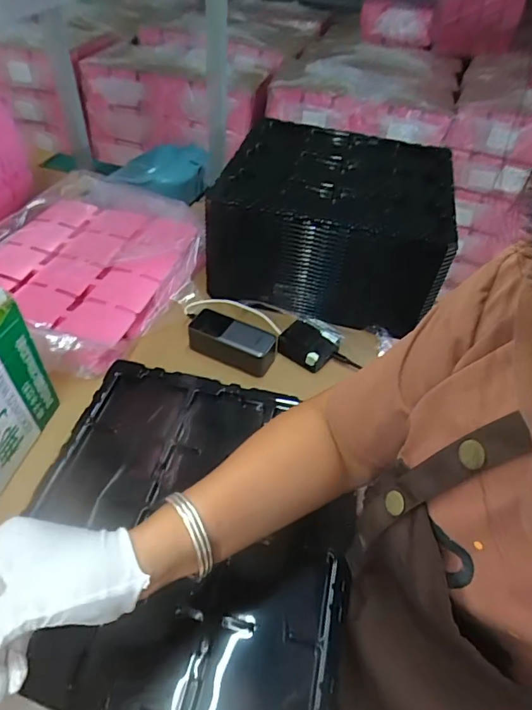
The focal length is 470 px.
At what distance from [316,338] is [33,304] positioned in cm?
43.8

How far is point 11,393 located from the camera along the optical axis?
0.550 metres

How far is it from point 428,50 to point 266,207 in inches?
74.68

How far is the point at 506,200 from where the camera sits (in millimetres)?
1697

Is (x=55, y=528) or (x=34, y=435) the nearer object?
(x=55, y=528)

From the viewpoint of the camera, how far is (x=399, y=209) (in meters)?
0.715

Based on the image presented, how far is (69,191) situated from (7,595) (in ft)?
2.721

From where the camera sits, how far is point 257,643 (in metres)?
0.426

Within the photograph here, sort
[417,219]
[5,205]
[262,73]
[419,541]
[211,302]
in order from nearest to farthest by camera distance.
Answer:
[419,541] → [417,219] → [211,302] → [5,205] → [262,73]

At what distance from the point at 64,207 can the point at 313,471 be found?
73.7cm

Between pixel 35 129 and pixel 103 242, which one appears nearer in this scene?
pixel 103 242

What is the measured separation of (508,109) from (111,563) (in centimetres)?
188.4

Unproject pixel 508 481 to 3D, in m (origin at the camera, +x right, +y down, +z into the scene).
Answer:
(0.129, 0.067, 0.249)

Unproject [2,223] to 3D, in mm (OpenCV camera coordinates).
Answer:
(-467, -232, 830)

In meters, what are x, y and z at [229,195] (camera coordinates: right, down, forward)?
(-0.055, -0.240, 0.708)

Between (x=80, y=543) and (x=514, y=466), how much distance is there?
26.7 centimetres

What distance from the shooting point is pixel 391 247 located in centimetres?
68.1

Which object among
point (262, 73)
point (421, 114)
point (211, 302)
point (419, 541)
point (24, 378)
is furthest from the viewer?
point (262, 73)

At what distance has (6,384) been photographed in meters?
0.539

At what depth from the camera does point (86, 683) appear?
48.1 cm

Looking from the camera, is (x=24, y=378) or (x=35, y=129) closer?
(x=24, y=378)

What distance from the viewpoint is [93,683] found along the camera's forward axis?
484 millimetres

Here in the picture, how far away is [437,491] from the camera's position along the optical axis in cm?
29.2
